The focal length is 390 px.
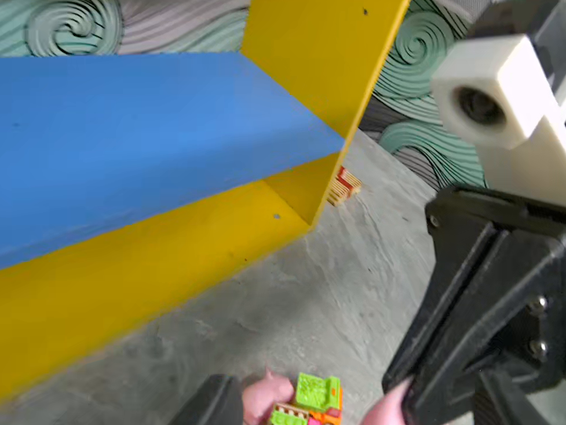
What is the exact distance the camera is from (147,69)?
0.42 metres

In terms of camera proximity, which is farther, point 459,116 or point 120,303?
point 120,303

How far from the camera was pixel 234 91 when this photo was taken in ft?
1.45

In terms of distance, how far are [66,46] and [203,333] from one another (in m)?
0.42

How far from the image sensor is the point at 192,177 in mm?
328

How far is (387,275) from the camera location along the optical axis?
516mm

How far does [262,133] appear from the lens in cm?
40.2

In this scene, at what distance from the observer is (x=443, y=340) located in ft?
0.48

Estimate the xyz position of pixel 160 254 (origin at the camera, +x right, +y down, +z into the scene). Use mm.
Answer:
(-120, 38, 440)

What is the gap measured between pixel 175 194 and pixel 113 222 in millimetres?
44

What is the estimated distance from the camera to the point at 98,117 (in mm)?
349

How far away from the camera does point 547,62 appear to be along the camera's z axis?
0.405 feet

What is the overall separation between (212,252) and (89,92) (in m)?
0.19

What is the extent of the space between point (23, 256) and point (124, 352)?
0.484ft

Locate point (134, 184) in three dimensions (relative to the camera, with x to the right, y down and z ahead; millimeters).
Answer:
(-103, -21, 307)

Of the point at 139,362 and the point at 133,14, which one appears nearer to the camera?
the point at 139,362

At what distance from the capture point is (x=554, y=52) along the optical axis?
12.4cm

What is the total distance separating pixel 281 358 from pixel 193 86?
0.899 feet

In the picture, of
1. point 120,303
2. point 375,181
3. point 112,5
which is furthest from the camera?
point 375,181

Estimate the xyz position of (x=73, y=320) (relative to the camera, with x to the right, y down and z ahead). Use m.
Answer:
(-0.170, 0.082, 0.379)

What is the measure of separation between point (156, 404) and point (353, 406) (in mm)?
172

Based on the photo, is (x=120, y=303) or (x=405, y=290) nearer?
(x=120, y=303)

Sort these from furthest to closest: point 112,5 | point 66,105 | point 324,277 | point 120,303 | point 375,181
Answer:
point 375,181, point 112,5, point 324,277, point 120,303, point 66,105
